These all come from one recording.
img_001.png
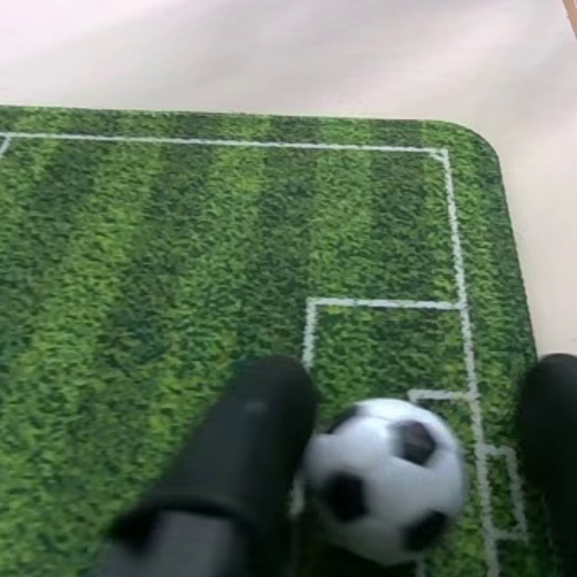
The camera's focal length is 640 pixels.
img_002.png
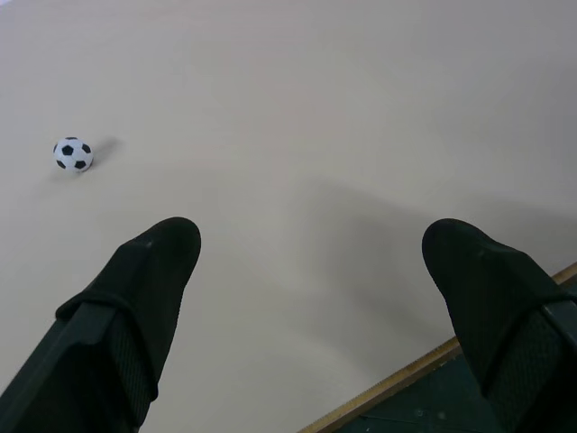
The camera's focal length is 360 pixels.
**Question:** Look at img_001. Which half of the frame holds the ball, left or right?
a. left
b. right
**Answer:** b.

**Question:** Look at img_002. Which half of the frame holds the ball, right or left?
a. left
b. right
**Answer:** a.

